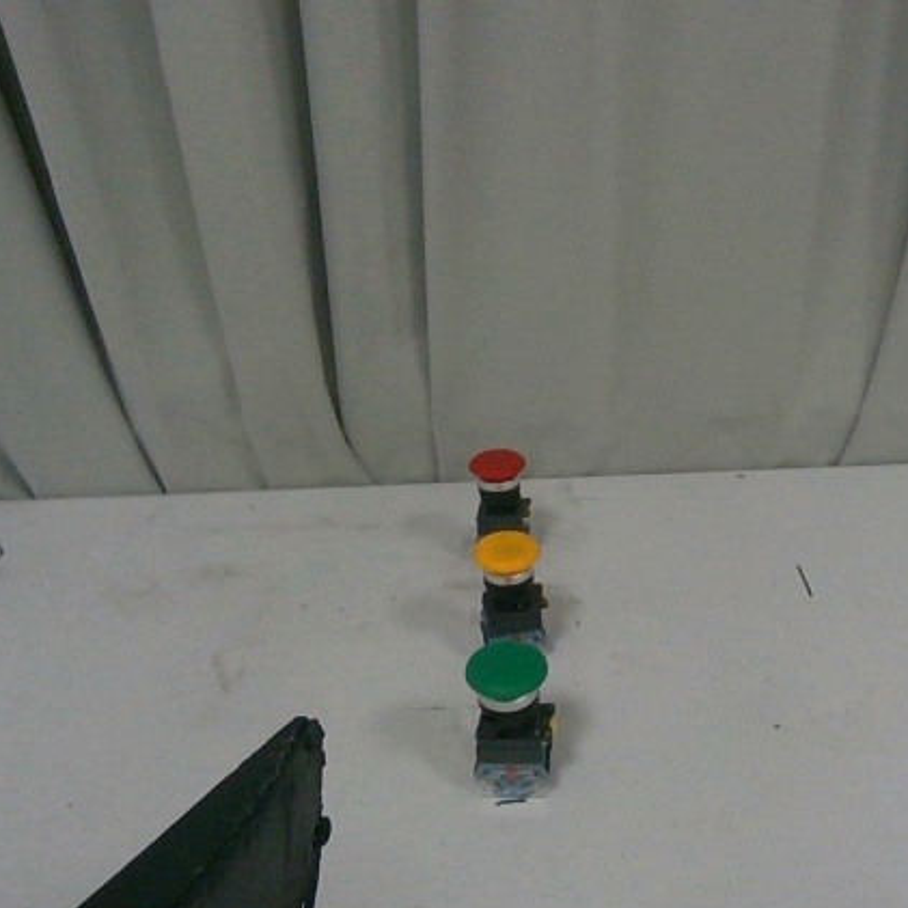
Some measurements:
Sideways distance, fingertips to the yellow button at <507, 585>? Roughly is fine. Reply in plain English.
The lateral move that lines the hand up with the yellow button at <507, 585> is 4 cm to the left.
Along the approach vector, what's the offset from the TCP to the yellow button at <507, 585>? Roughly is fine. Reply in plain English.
The gripper's remaining advance to be level with the yellow button at <507, 585> is 33 cm.
